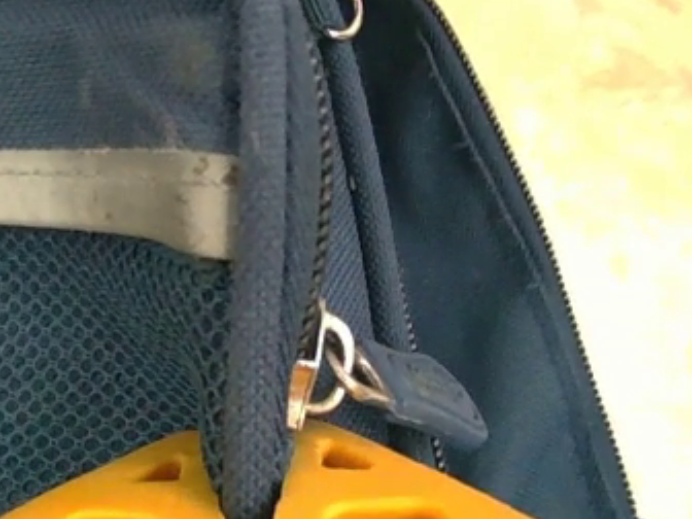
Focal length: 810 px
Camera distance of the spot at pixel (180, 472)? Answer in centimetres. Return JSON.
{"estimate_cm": 8.2}

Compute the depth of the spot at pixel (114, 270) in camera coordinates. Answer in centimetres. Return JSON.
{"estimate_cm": 11.0}

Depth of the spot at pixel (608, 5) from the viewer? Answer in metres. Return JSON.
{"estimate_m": 0.249}

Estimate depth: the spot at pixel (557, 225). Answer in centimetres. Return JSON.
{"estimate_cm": 22.1}

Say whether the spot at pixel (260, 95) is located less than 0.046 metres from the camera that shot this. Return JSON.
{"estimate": false}

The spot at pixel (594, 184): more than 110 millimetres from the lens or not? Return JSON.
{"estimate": true}

